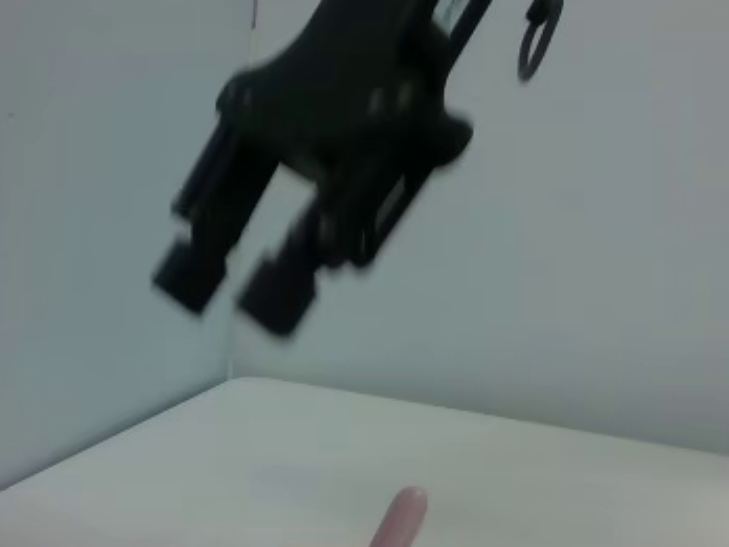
- Is pixel [401, 267] less than 2000 mm from the camera?
- yes
- Depth reading at pixel [587, 384]?
- Relative to the camera, pixel [587, 384] sits at a depth of 933 mm.
- Where along the depth axis is pixel [619, 397], counting from the camera?
- From the lens, pixel [619, 397] is about 928 mm away.
- I want to know how far pixel [510, 434] is from the camera.
- Pixel [510, 434] appears at a camera distance of 895 mm.
- Distance from pixel [489, 420] to pixel [587, 384]?
- Straight-line distance, pixel [587, 384] to pixel [489, 420]: 74 mm.
